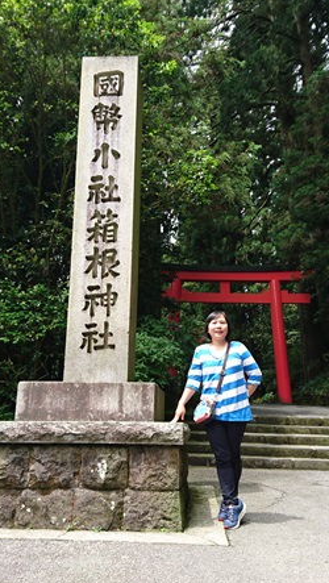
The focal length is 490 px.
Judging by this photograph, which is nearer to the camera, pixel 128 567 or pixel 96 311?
pixel 128 567

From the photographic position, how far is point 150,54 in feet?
27.8

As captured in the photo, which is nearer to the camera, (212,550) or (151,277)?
(212,550)

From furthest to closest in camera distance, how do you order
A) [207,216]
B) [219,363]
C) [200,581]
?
1. [207,216]
2. [219,363]
3. [200,581]

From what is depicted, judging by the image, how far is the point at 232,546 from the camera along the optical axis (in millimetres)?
2833

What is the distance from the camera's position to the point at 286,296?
44.6 ft

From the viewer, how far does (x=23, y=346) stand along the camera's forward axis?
23.9ft

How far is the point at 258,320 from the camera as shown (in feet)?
64.6

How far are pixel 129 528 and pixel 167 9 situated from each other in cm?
1098

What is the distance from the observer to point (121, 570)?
2337mm

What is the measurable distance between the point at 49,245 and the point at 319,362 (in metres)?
10.3

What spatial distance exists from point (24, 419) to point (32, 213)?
18.3ft

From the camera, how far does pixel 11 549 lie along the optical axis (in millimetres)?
2646

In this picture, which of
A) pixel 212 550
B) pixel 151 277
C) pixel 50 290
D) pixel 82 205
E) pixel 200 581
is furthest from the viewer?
pixel 151 277

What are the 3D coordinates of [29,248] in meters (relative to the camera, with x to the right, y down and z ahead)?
(-2.19, -0.70, 7.97)

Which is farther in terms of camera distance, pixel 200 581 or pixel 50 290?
pixel 50 290

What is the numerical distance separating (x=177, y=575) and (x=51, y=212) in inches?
255

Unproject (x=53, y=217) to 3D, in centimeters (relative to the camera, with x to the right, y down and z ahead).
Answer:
(-180, -119, 801)

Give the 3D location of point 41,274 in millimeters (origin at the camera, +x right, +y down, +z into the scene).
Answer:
(-1904, -259, 7587)

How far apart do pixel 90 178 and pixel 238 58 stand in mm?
13343

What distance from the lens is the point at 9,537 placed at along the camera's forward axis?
2.88 metres

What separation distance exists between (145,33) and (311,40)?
33.0ft

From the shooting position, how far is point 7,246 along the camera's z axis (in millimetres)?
7959
